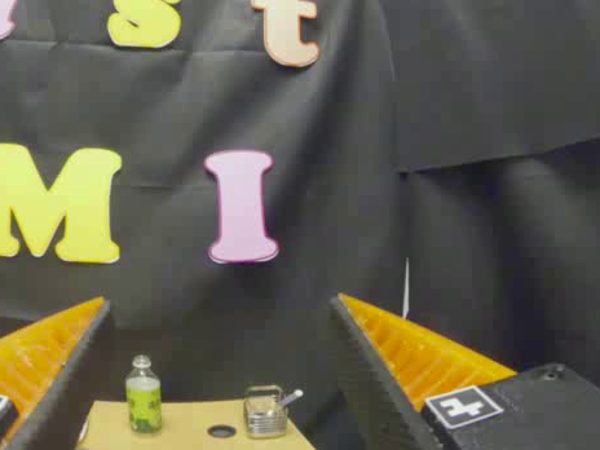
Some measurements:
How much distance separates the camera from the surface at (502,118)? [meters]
0.770 m.
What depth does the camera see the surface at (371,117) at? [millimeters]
1088 mm.
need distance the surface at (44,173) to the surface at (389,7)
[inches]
44.1 in.
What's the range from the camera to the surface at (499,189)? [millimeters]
790 mm.
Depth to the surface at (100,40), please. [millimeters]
886 mm.
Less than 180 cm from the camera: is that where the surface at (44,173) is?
Yes.
